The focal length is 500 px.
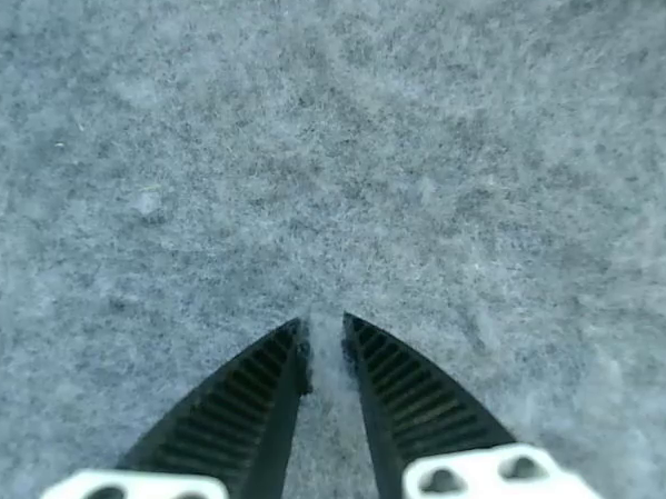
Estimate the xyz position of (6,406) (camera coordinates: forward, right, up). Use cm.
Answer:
(13.6, -8.8, -4.2)

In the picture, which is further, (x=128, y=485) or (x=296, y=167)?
(x=296, y=167)

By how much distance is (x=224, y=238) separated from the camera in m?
0.134

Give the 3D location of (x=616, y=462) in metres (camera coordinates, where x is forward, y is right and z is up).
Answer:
(0.122, 0.070, -0.052)

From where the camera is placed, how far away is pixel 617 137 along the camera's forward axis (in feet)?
0.420

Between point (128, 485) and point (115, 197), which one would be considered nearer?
point (128, 485)

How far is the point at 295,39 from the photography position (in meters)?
0.137

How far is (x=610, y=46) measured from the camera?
13.0cm

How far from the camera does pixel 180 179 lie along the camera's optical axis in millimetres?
136

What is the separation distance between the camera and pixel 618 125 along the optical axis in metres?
0.128

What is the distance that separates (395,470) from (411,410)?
0.59 inches

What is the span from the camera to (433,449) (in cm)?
8.2

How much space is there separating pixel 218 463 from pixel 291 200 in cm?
7.1

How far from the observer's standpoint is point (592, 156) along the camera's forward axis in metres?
0.128

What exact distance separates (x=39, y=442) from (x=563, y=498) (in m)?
0.130

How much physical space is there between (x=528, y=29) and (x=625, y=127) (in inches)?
1.39

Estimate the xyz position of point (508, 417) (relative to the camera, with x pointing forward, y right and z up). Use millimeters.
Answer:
(125, 44, -42)

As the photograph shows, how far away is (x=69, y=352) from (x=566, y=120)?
0.473 ft

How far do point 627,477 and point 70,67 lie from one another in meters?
0.181

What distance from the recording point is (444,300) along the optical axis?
0.129 meters
